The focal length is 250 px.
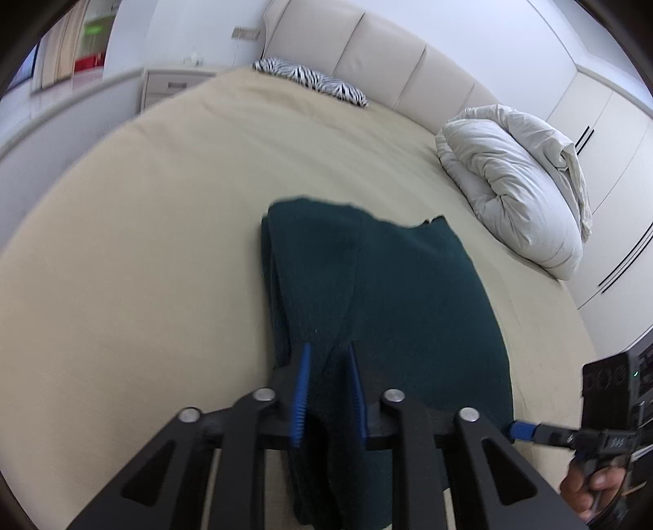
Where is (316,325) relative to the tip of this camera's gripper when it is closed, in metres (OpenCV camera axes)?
(-0.006, -0.008, 0.017)

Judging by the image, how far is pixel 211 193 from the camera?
216mm

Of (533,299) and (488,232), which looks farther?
(488,232)

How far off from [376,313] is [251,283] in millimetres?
92

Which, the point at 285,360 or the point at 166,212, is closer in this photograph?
the point at 285,360

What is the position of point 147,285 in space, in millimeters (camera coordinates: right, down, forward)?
(-121, 3, 138)

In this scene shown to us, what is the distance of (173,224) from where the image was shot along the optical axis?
17.6 centimetres

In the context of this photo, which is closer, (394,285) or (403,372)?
(403,372)

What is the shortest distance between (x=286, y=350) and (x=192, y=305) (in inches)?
2.70

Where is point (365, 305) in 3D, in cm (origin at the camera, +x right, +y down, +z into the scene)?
(2.6, 1.7, 16.9)

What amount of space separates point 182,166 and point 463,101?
6.092 ft

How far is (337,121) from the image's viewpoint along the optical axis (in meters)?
0.583

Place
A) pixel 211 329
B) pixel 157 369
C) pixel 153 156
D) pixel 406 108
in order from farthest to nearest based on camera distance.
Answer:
pixel 406 108
pixel 153 156
pixel 211 329
pixel 157 369

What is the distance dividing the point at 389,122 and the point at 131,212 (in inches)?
47.43

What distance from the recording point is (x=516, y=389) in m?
0.236

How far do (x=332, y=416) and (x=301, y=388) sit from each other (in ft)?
0.169

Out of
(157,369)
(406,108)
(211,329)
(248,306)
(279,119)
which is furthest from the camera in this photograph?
(406,108)

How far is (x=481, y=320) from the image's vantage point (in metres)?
0.195

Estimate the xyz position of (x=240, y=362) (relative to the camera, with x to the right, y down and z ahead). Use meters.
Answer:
(-0.052, 0.049, 0.139)

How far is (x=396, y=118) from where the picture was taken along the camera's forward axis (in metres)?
1.175

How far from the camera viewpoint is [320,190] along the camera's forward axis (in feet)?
0.985

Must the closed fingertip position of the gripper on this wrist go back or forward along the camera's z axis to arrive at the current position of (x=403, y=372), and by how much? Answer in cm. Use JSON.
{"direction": "forward", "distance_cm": 2.4}

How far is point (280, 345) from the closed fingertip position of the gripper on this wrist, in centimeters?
3.3

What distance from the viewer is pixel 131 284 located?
0.131 metres

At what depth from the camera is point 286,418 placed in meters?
0.068

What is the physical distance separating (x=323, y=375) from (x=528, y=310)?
49.9cm

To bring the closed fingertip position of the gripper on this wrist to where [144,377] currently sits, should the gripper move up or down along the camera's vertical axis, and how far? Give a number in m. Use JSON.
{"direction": "down", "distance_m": 0.020}
